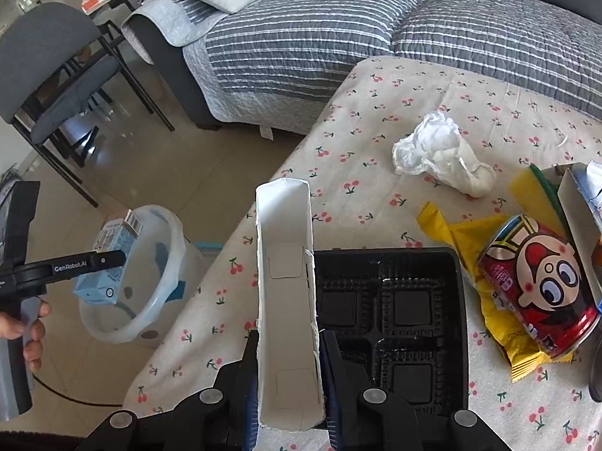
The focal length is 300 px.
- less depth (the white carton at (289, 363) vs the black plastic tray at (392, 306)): The white carton.
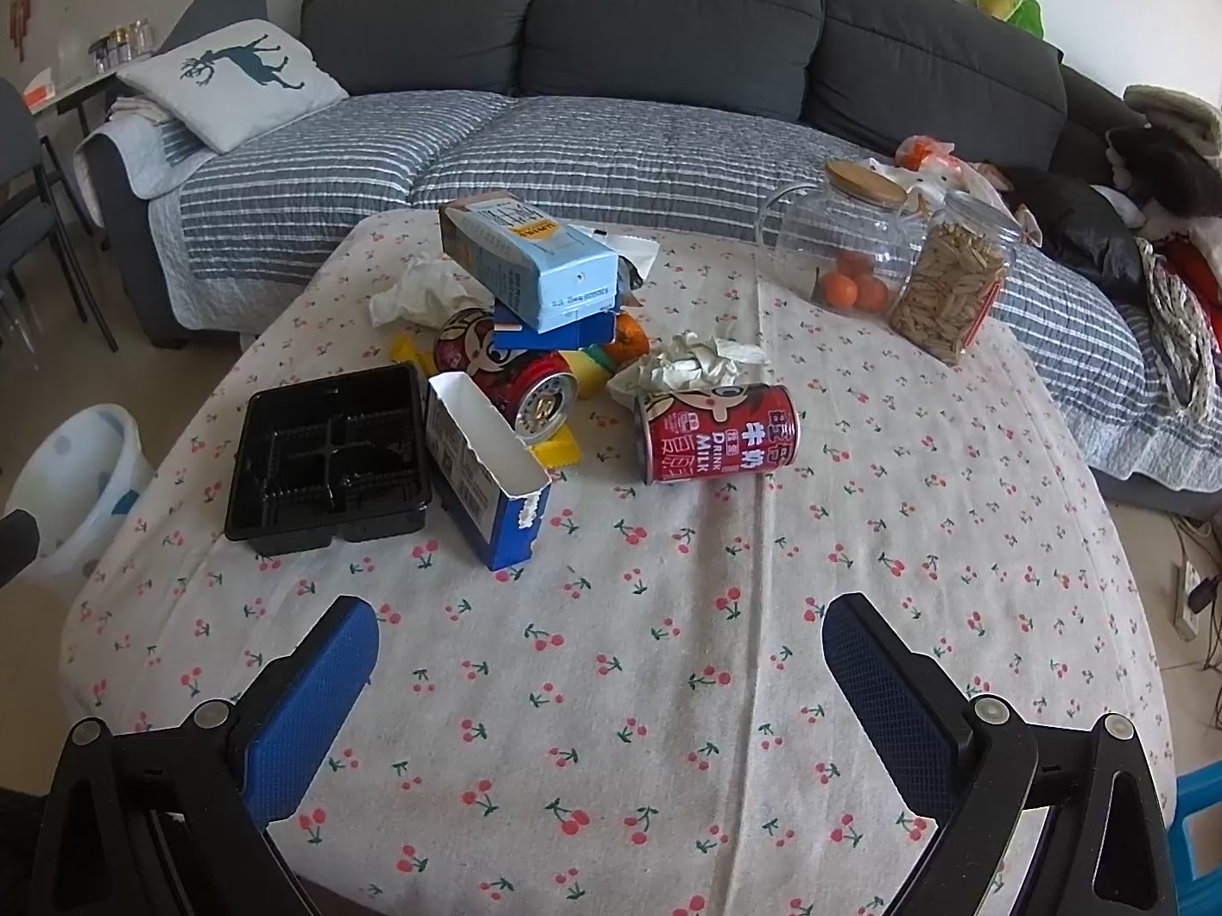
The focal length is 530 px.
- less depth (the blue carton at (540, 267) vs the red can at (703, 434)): The blue carton.
